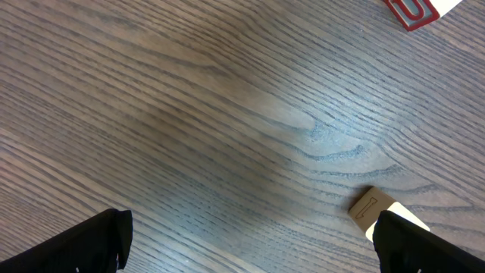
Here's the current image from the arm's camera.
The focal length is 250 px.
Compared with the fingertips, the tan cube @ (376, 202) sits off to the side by 3.5 inches to the right.
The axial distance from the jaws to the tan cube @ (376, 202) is 2.3 inches.
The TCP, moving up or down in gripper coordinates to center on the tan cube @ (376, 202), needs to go 1.5 inches down.
